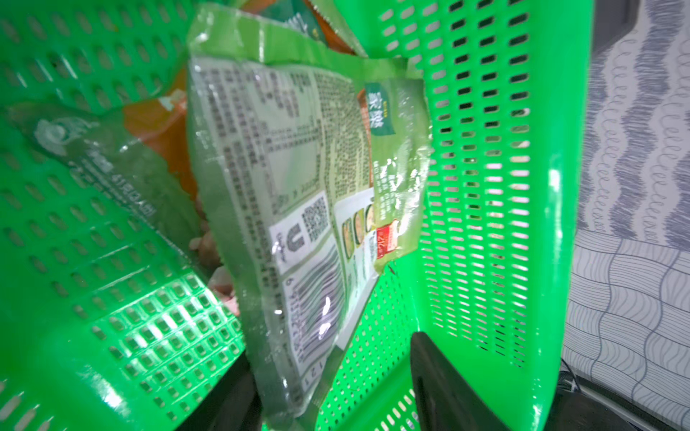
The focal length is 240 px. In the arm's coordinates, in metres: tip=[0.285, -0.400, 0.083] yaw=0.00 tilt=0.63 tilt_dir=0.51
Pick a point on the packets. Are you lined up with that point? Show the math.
Packets: pixel (160, 142)
Going straight down, the gripper lands at: (337, 342)
Gap right in the picture ≈ -0.052 m
Gap up in the picture ≈ 0.073 m
Picture right, in the arm's axes = (cos(yaw), sin(yaw)) = (cos(0.00), sin(0.00)) = (1.000, 0.000)
Picture up, in the arm's axes = (-sin(yaw), cos(yaw)) = (0.000, 1.000)
Move = gap right × picture right + gap up × picture up = -0.052 × (1.000, 0.000) + 0.073 × (0.000, 1.000) = (-0.052, 0.073) m
Target = tip + move = (0.285, -0.400) + (-0.052, 0.073) = (0.233, -0.327) m
Distance to move = √((-0.052)² + 0.073²) = 0.090 m
Lined up (within 0.02 m)? 0.090 ≥ 0.02, so no
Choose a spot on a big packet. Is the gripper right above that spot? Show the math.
Big packet: pixel (299, 209)
Going straight down, the gripper lands at: (337, 342)
Gap right in the picture ≈ -0.016 m
Gap up in the picture ≈ 0.053 m
Picture right, in the arm's axes = (cos(yaw), sin(yaw)) = (cos(0.00), sin(0.00)) = (1.000, 0.000)
Picture up, in the arm's axes = (-sin(yaw), cos(yaw)) = (0.000, 1.000)
Move = gap right × picture right + gap up × picture up = -0.016 × (1.000, 0.000) + 0.053 × (0.000, 1.000) = (-0.016, 0.053) m
Target = tip + move = (0.285, -0.400) + (-0.016, 0.053) = (0.269, -0.347) m
Distance to move = √((-0.016)² + 0.053²) = 0.055 m
Lined up (within 0.02 m)? 0.055 ≥ 0.02, so no
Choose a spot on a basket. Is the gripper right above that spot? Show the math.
Basket: pixel (486, 187)
Going straight down, the gripper lands at: (337, 342)
Gap right in the picture ≈ 0.103 m
Gap up in the picture ≈ 0.053 m
Picture right, in the arm's axes = (cos(yaw), sin(yaw)) = (cos(0.00), sin(0.00)) = (1.000, 0.000)
Picture up, in the arm's axes = (-sin(yaw), cos(yaw)) = (0.000, 1.000)
Move = gap right × picture right + gap up × picture up = 0.103 × (1.000, 0.000) + 0.053 × (0.000, 1.000) = (0.103, 0.053) m
Target = tip + move = (0.285, -0.400) + (0.103, 0.053) = (0.388, -0.347) m
Distance to move = √(0.103² + 0.053²) = 0.116 m
Lined up (within 0.02 m)? 0.116 ≥ 0.02, so no
